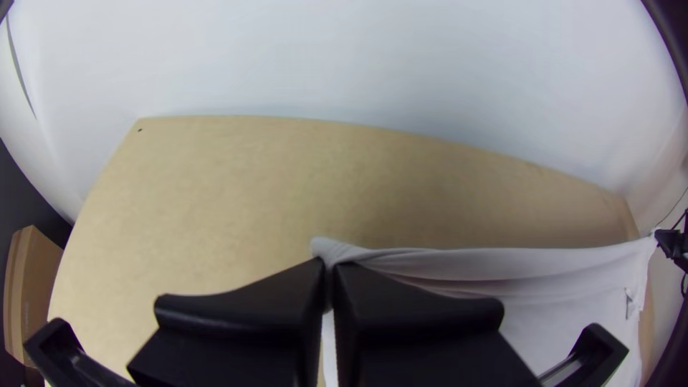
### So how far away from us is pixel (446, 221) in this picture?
8.3 inches

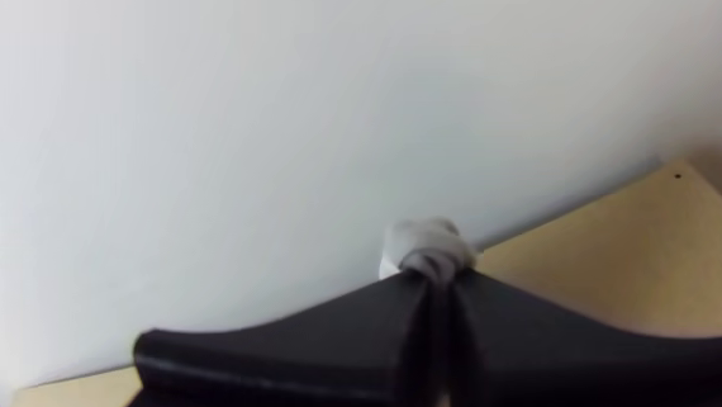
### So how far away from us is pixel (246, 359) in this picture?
1.7 inches

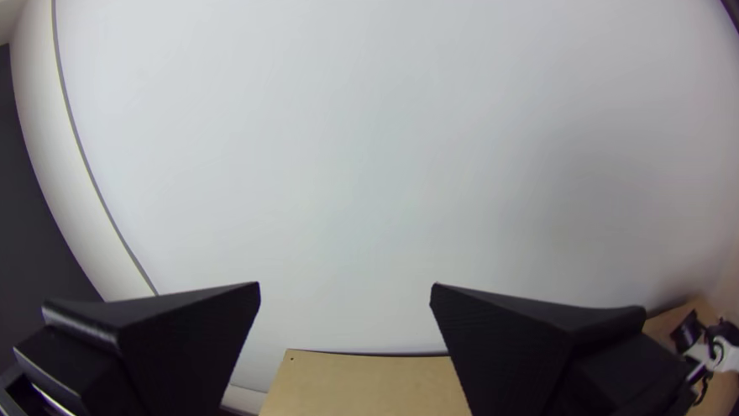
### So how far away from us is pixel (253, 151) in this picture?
15.4 inches

